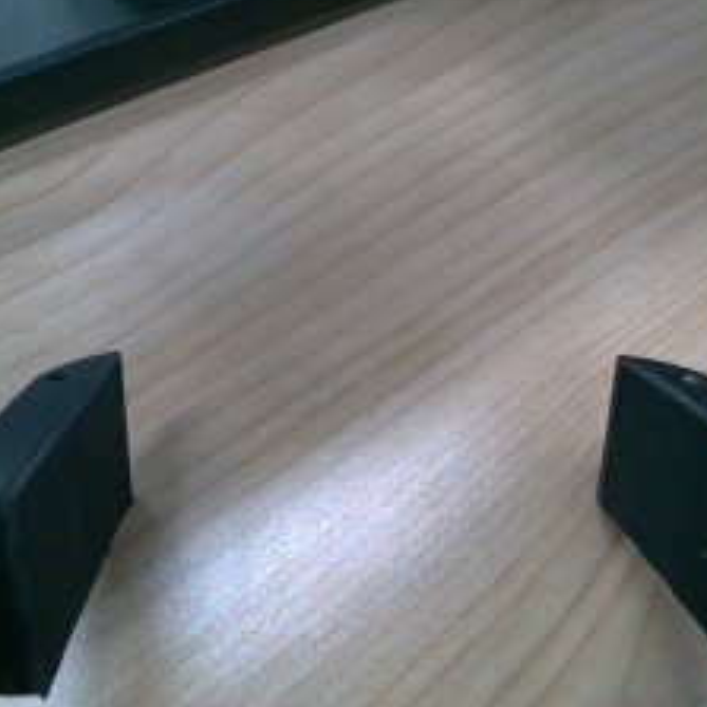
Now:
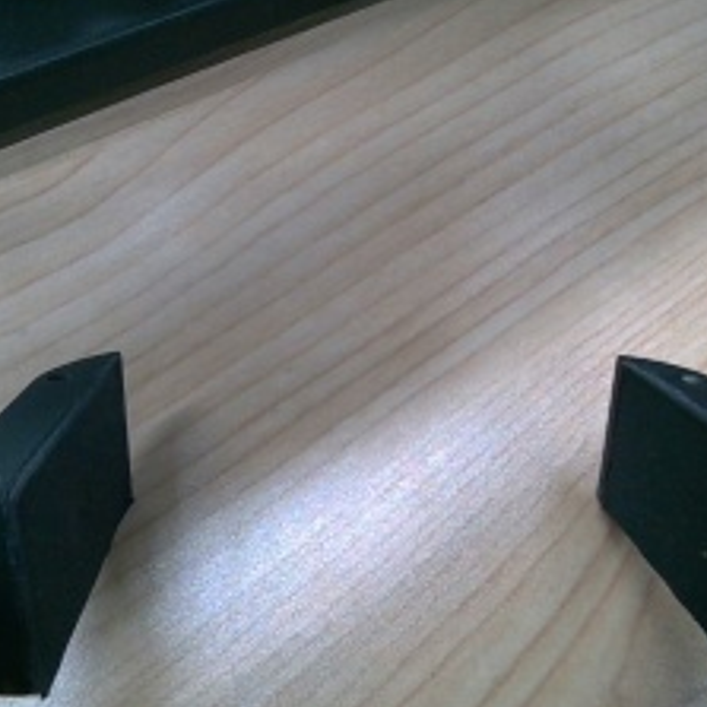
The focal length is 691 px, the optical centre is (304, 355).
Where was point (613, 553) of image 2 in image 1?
[620, 556]
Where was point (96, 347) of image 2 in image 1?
[103, 346]
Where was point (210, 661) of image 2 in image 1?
[217, 661]
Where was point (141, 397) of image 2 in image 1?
[148, 397]
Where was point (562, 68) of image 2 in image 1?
[571, 70]
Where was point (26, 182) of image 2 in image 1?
[35, 180]
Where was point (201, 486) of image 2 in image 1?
[208, 486]
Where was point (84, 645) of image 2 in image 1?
[89, 645]
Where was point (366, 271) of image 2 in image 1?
[374, 272]
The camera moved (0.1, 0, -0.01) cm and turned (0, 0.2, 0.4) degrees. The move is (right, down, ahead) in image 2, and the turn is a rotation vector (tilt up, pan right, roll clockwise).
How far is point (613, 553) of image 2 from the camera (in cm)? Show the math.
Match in image 1: (620, 556)
Lens distortion: small
With the camera's turn undone = (620, 556) rotated by (0, -0.2, -0.4) degrees = (618, 553)
Parallax in x = 618 − 613 = 5 px, too small to triangulate
Depth by eye ≈ 10.1 cm
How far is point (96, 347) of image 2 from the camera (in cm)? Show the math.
Match in image 1: (103, 346)
Lens distortion: small
With the camera's turn undone = (103, 346) rotated by (0, -0.2, -0.4) degrees = (100, 347)
Parallax in x = 100 − 96 = 4 px, too small to triangulate
Depth by eye ≈ 11.7 cm
